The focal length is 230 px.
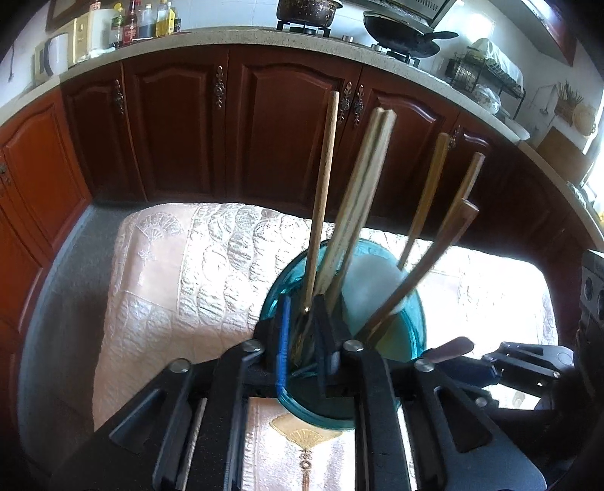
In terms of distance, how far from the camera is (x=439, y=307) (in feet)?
0.945

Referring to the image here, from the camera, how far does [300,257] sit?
0.144 metres

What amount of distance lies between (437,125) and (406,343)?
821mm

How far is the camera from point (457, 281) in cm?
29.5

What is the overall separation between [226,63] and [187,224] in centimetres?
57.6

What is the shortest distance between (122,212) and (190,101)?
70.6 centimetres

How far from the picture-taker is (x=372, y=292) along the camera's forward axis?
15.5cm

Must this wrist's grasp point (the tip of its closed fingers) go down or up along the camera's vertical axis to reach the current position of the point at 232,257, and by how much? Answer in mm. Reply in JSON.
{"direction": "up", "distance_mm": 24}

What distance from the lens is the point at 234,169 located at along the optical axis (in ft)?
2.658

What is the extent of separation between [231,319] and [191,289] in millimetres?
53

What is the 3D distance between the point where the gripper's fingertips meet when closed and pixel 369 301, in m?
0.057

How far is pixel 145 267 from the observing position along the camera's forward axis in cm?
21.9

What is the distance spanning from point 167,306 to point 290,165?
2.309 ft

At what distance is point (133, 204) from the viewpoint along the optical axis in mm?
933

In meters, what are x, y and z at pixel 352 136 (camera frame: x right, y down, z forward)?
(0.181, -0.375, 0.711)

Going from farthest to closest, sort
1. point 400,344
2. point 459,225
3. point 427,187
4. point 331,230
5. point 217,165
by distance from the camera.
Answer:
1. point 217,165
2. point 331,230
3. point 400,344
4. point 427,187
5. point 459,225

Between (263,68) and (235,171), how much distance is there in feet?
1.311

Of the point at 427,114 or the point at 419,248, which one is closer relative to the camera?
the point at 419,248

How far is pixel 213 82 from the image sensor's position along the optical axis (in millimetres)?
546

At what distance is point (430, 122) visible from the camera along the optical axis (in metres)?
0.634

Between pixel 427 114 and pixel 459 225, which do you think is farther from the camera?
pixel 427 114

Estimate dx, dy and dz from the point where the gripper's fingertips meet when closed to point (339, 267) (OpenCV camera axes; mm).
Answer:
(28, -21, 26)

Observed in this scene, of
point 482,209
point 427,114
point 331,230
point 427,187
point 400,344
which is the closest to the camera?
point 427,187

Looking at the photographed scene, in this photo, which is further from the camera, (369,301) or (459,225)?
(369,301)

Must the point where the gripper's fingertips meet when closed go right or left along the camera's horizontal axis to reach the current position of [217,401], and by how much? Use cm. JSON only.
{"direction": "left", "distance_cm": 2.1}

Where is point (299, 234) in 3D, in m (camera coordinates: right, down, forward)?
(0.001, -0.015, 0.272)

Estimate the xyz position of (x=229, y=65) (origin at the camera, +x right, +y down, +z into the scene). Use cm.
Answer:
(-20.3, -53.6, 50.8)
